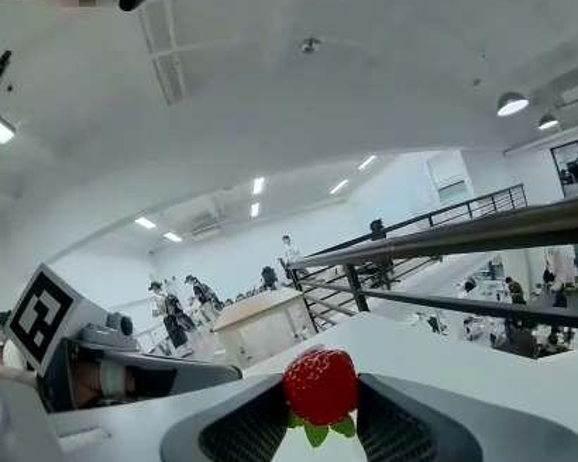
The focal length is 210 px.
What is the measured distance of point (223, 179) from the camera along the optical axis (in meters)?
2.587

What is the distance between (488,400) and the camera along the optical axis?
17.1 cm

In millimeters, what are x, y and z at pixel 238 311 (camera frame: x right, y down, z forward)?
(-502, 765, 1957)

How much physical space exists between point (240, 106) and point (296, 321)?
115.86 inches

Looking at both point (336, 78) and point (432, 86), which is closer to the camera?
point (336, 78)

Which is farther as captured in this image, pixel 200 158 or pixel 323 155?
pixel 323 155

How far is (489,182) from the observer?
13.737ft

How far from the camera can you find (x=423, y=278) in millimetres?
2827

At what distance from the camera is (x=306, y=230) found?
20.878 ft

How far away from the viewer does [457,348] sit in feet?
1.064

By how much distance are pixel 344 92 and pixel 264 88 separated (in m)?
1.195

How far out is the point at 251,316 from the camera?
1.634 meters

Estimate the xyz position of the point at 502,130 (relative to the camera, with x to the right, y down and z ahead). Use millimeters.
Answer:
(5902, -3314, 4213)

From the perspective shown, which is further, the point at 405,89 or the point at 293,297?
the point at 405,89

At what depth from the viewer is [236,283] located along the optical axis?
6016 millimetres

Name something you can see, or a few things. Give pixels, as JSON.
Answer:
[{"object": "whole red strawberry", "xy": [320, 385]}]

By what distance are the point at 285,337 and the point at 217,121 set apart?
2.958 meters

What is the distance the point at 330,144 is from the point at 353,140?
1.253 feet
